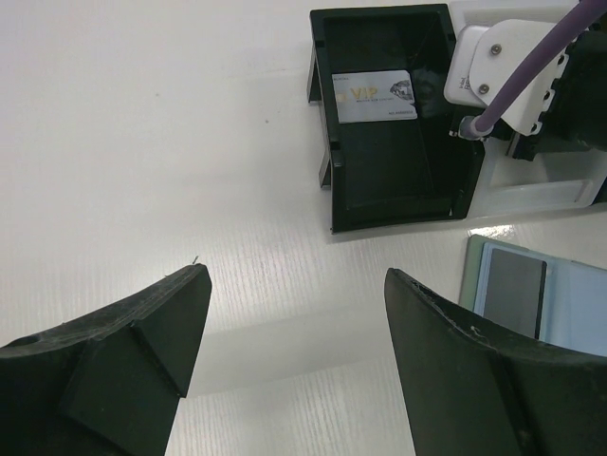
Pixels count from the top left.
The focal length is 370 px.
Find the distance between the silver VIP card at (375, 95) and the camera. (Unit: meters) 0.372 meters
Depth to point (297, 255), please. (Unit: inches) 13.2 inches
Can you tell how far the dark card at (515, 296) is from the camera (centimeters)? 33.3 centimeters
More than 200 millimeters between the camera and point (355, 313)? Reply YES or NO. YES
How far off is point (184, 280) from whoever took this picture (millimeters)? 121 millimeters
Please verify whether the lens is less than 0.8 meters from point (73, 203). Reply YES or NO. YES
